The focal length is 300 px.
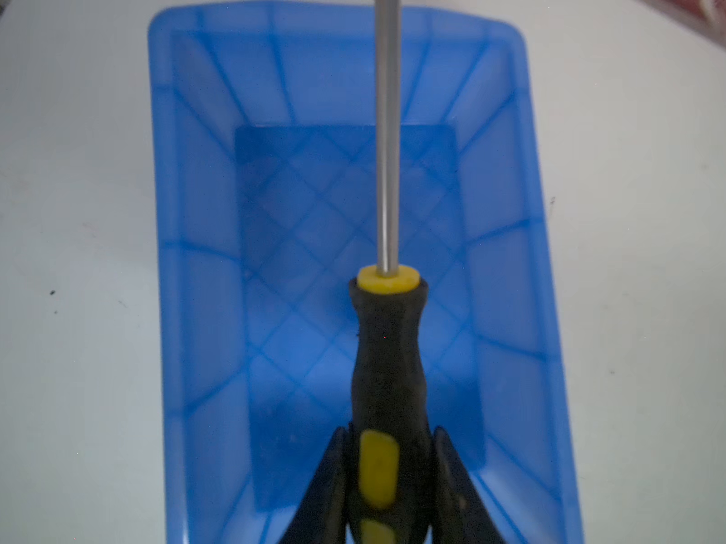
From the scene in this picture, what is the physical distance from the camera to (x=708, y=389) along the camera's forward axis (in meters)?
0.173

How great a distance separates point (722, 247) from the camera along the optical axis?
0.588 feet

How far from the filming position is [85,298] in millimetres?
155

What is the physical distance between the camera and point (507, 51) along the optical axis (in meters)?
0.114

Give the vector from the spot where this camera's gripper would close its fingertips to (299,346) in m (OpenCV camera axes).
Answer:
(-0.038, -0.015, 0.060)

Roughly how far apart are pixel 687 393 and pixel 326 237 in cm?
23.3

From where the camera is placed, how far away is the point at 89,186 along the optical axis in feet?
0.517

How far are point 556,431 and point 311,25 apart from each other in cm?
16.1

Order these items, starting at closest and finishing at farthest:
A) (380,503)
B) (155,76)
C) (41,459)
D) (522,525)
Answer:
(380,503) < (155,76) < (522,525) < (41,459)

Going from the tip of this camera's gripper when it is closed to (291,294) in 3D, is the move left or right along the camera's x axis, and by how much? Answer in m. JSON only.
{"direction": "left", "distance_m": 0.042}

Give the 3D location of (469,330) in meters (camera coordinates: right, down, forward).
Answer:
(0.057, 0.029, 0.160)

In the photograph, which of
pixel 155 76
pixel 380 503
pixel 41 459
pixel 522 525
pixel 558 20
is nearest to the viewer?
pixel 380 503

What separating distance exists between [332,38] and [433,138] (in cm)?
7.3

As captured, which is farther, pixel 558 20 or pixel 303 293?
pixel 558 20

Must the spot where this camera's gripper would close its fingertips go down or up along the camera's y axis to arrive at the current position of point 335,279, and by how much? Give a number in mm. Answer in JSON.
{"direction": "up", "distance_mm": 46}

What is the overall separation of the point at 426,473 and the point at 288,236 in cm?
11.8

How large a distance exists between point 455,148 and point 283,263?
0.354 feet

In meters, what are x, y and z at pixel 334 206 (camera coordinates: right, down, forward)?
(-0.014, -0.032, 0.160)

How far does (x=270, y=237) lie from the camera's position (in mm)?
157

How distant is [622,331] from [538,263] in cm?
11.7

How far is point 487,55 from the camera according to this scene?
0.117 meters

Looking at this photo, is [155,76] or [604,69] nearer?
[155,76]

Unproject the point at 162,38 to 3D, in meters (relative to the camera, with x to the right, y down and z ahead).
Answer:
(-0.065, -0.071, 0.104)

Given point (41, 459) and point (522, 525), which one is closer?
point (522, 525)

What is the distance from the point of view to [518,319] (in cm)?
12.0

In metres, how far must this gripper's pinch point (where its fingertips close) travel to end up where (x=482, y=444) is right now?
0.091

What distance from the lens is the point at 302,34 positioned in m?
0.109
